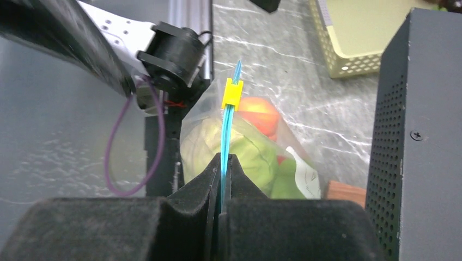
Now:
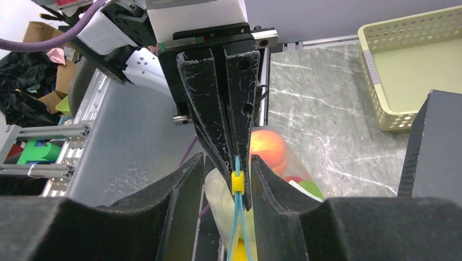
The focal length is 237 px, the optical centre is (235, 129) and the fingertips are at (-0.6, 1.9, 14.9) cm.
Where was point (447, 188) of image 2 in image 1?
[443, 119]
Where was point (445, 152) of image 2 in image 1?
[435, 77]
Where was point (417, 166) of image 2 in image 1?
[406, 96]
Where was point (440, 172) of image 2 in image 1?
[432, 100]
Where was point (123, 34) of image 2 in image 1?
out of view
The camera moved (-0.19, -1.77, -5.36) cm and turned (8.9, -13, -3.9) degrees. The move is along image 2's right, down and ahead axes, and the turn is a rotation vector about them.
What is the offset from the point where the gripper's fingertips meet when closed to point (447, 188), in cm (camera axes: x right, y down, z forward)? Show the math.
In image 1: (443, 119)
Lens distortion: small
Corrected for the turn = (443, 119) rotated by (-8.9, 13, 3.9) degrees = (567, 179)
Disparity in x = 567 − 447 = 120 px
Pixels from centre = 567 − 235 = 332 px
Depth = (focal length × move right − pixels from centre × move ahead) / disparity = (237 × (-0.19) − 332 × (-5.36)) / 120 = (-45.03 − (-1779.52)) / 120 = 1734.49 / 120 = 14.5 cm
Right of the camera ≈ 13.2 cm
Down from the camera ≈ 3.7 cm
From the fingertips = (right, down, depth) − fingertips = (13.2, 3.7, 14.5) − (-0.6, 1.9, 14.9) = (13.8, 1.8, -0.4) cm
Between the fingers? no
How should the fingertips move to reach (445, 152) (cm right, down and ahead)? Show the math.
In image 1: (435, 77)
Lens distortion: small
Corrected for the turn = (435, 77) rotated by (-8.9, 13, 3.9) degrees = (548, 125)
Disparity in x = 548 − 445 = 103 px
Pixels from centre = 548 − 235 = 313 px
Depth = (focal length × move right − pixels from centre × move ahead) / disparity = (237 × (-0.19) − 313 × (-5.36)) / 103 = (-45.03 − (-1677.68)) / 103 = 1632.65 / 103 = 15.9 cm
Right of the camera ≈ 14.3 cm
Down from the camera ≈ 1.6 cm
From the fingertips = (right, down, depth) − fingertips = (14.3, 1.6, 15.9) − (-0.6, 1.9, 14.9) = (14.9, -0.3, 1.0) cm
Between the fingers? no
